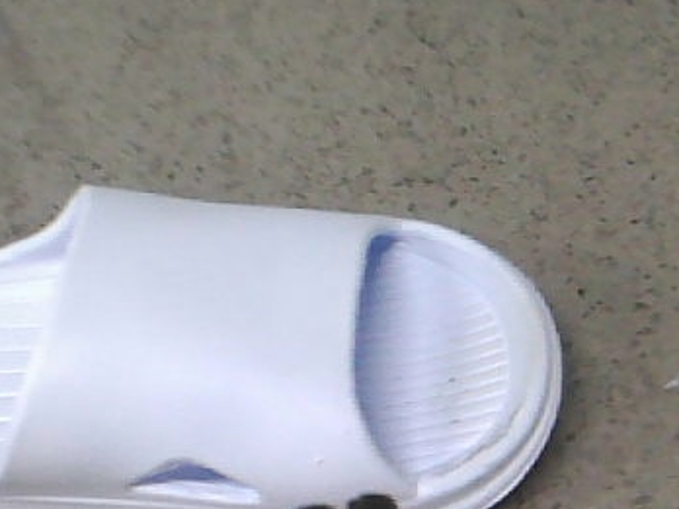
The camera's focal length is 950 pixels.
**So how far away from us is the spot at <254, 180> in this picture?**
Approximately 328mm.

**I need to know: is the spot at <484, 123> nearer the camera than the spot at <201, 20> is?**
Yes.

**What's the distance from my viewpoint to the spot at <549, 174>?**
Approximately 303mm.

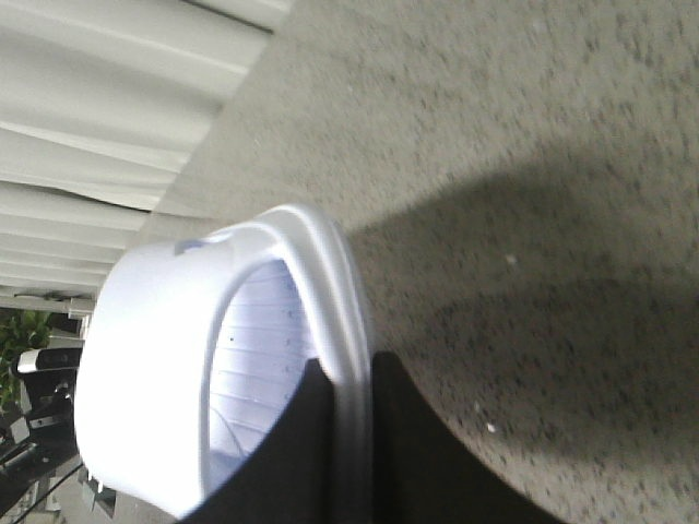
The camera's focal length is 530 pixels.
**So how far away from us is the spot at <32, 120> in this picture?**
Approximately 681mm.

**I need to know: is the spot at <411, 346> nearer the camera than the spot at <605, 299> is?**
No.

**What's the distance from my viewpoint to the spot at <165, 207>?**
Approximately 903mm.

